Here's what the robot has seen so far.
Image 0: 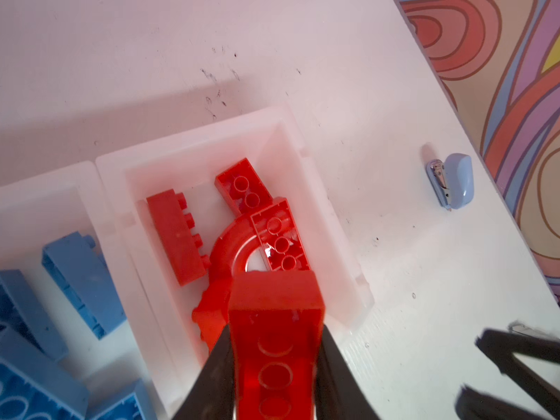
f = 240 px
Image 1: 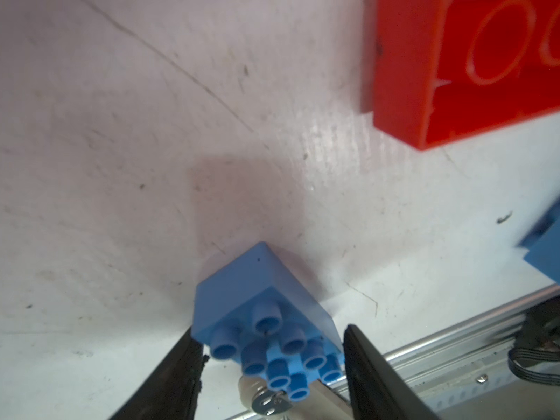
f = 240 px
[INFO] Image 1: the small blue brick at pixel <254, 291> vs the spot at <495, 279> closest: The small blue brick at pixel <254, 291>
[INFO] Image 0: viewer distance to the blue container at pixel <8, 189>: 106 millimeters
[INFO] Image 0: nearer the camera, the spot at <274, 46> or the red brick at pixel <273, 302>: The red brick at pixel <273, 302>
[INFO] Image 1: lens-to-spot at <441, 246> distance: 108 millimeters
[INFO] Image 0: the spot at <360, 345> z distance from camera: 240 millimeters
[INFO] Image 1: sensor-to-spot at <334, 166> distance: 76 millimeters
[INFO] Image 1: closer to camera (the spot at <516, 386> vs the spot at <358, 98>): The spot at <358, 98>
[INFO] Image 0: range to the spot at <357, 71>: 296 millimeters
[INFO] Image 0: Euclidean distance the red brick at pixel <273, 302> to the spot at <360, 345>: 206 millimeters
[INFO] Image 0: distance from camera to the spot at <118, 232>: 117 millimeters
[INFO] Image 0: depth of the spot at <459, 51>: 373 millimeters
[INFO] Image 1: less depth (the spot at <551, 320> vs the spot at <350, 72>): The spot at <350, 72>
